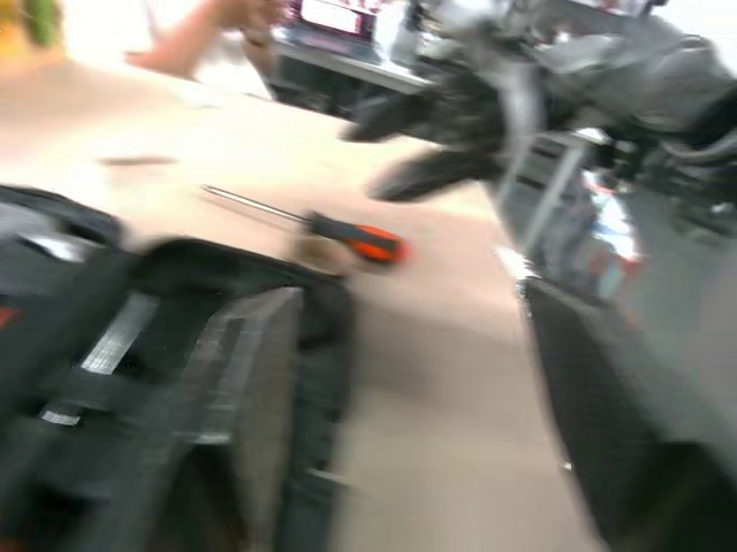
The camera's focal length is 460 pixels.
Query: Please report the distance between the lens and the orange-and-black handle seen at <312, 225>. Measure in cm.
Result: 37.8 cm
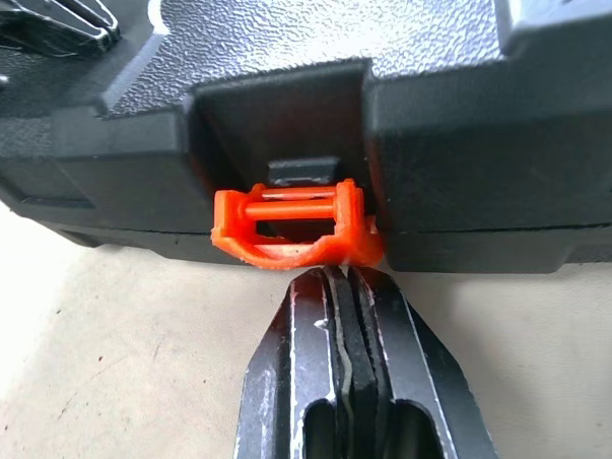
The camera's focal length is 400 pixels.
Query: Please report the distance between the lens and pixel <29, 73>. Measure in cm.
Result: 10.6 cm
